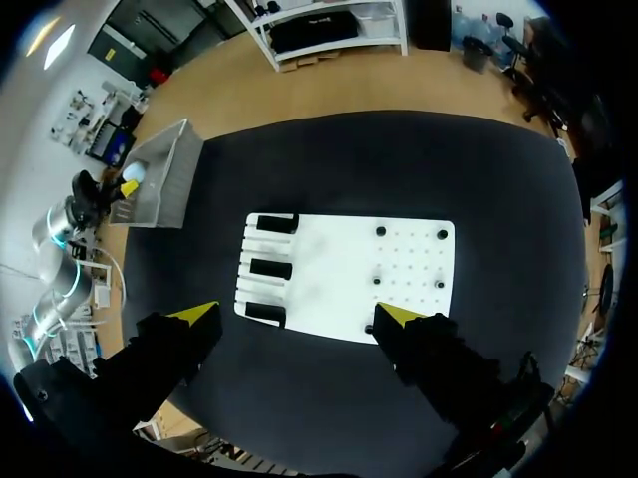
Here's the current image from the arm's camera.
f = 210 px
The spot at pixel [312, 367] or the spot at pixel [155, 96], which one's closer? The spot at pixel [312, 367]
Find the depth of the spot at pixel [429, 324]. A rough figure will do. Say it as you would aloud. Seven centimetres
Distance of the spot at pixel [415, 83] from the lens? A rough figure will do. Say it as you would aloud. One hundred seven centimetres
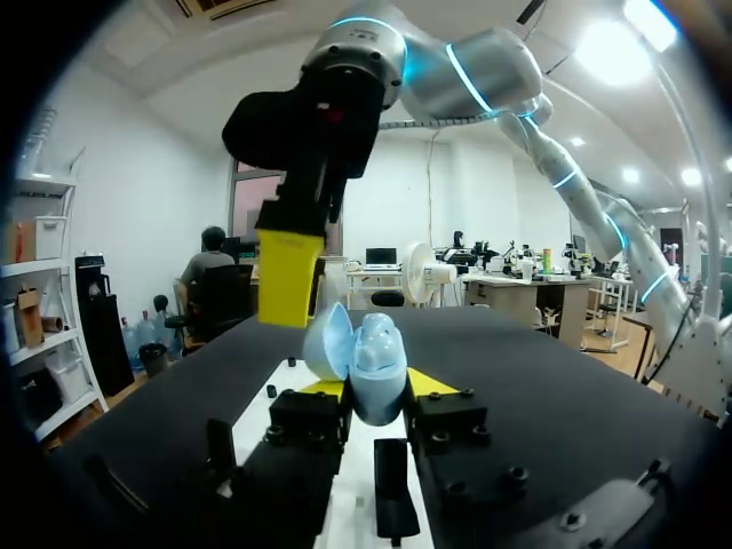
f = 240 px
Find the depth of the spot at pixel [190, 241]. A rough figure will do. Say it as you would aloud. Two hundred sixteen centimetres
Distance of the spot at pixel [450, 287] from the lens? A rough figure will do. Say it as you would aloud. Two hundred forty-six centimetres
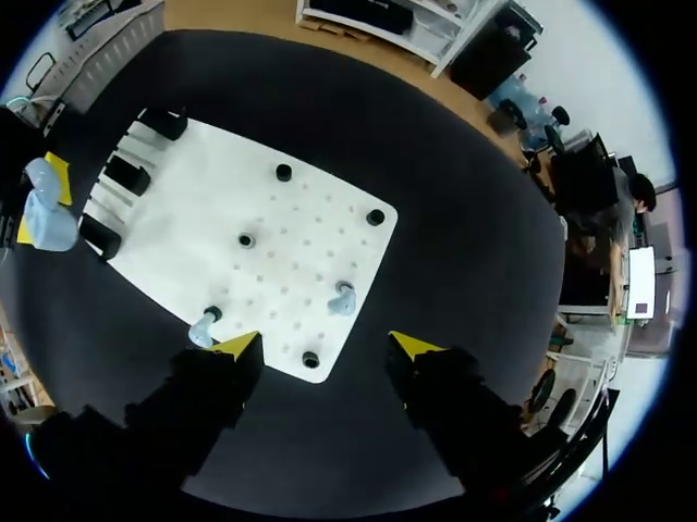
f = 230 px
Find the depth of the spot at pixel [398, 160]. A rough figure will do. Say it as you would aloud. Twenty-one centimetres
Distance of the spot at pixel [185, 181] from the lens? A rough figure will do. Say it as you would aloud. Sixteen centimetres
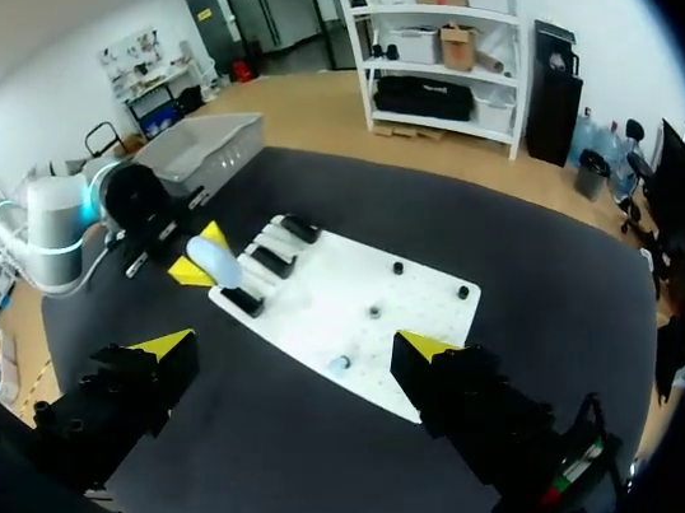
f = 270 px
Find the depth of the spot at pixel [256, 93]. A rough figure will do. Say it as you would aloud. Three hundred fifteen centimetres
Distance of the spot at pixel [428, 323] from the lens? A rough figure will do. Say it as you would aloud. Twenty-six centimetres
